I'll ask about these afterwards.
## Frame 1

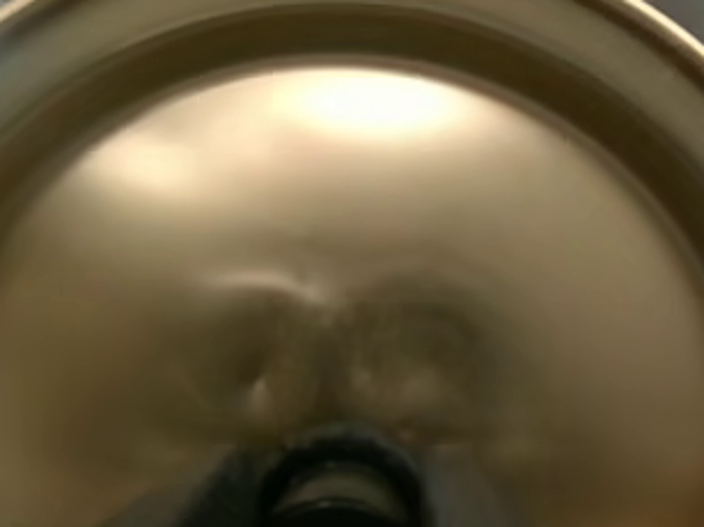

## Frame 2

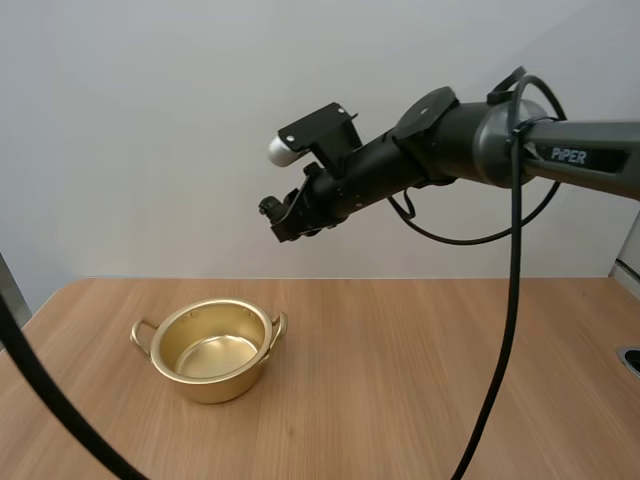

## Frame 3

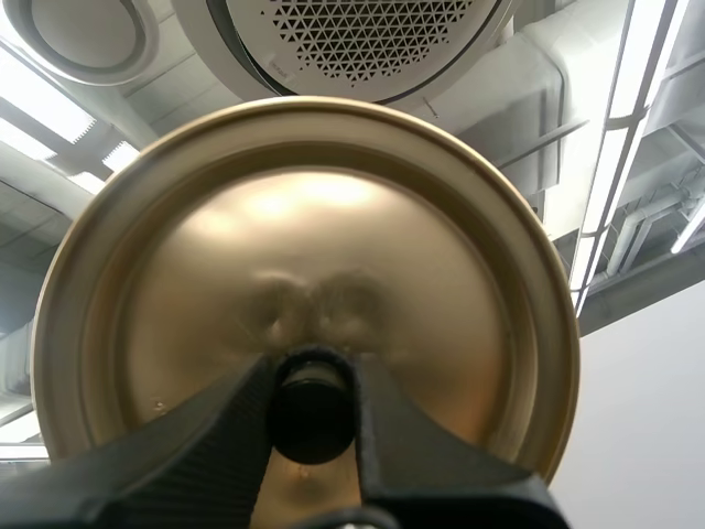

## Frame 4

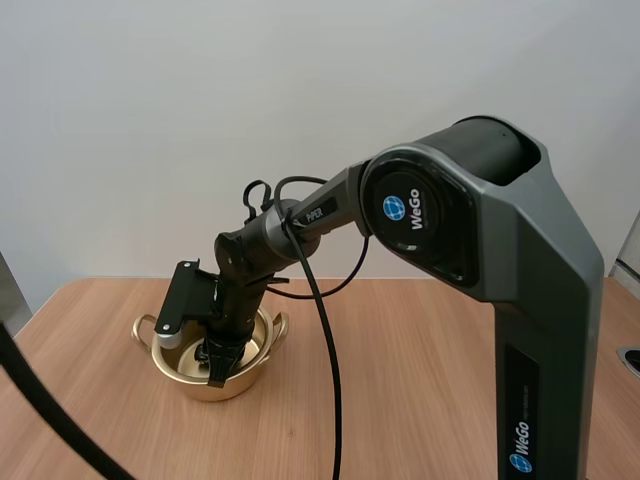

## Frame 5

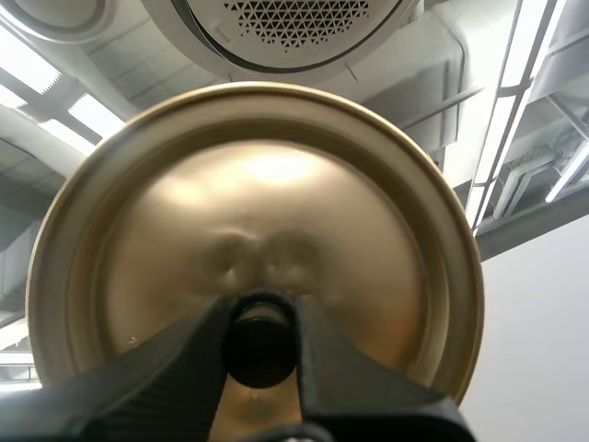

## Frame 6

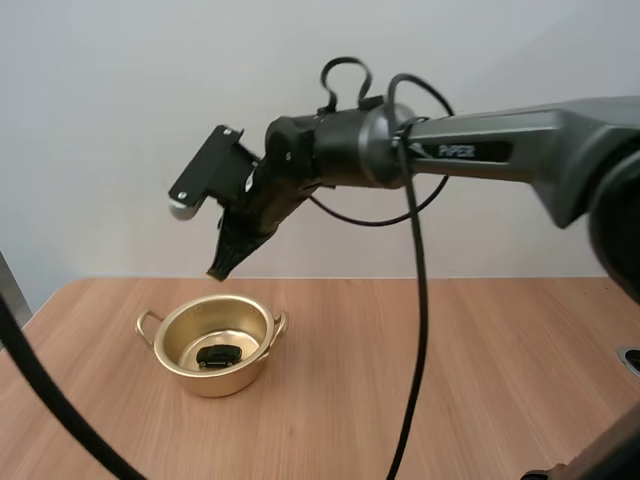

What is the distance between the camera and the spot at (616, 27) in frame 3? 215.5 cm
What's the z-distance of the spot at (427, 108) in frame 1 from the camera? 15.3 cm
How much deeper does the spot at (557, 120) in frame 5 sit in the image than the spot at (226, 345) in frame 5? 424.8 cm
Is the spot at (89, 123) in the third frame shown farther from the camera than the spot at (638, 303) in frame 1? yes
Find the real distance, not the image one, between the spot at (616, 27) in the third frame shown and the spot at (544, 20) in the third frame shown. 45.1 cm
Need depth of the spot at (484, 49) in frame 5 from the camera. 227.2 cm
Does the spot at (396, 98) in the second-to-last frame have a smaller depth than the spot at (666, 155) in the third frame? yes
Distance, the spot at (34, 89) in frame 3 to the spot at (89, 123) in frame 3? 15.4 cm
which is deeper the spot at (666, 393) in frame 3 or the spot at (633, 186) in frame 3 the spot at (633, 186) in frame 3
